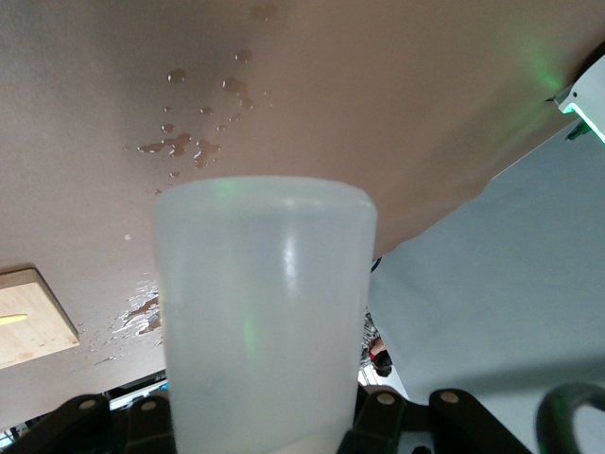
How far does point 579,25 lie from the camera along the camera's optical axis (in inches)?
13.96

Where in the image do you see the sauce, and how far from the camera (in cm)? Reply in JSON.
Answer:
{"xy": [267, 323], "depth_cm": 10.5}

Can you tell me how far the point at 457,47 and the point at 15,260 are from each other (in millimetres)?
446

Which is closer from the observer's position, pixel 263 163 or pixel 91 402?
pixel 91 402

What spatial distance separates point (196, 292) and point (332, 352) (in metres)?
0.046

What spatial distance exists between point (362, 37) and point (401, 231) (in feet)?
2.257

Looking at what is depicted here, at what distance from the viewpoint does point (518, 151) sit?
68.2cm

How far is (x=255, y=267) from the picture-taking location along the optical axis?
103 millimetres

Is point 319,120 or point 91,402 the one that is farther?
point 319,120

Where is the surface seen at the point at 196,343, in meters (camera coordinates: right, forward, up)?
(-0.031, 0.106, -0.033)

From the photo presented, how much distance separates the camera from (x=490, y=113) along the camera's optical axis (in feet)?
1.528

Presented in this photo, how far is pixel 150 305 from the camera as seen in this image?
0.648 m

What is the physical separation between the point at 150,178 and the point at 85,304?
0.317 meters

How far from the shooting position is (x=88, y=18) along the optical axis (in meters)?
0.175

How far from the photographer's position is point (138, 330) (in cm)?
78.6

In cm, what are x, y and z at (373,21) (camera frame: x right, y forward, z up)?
(4.7, 24.7, 14.1)

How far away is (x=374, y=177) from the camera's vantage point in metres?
0.512
